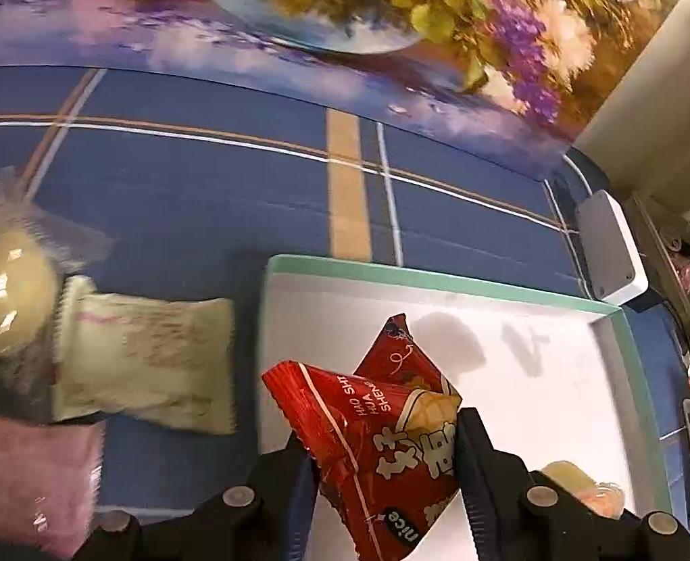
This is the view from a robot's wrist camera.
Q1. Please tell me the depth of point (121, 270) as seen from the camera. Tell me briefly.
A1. The range from the camera to point (121, 270) is 19.5 cm.

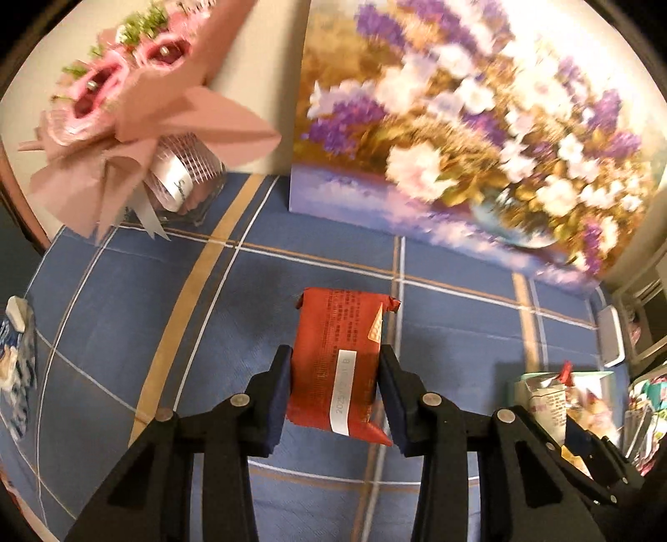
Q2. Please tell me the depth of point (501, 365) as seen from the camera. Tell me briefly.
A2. The range from the camera to point (501, 365) is 25.3 cm.

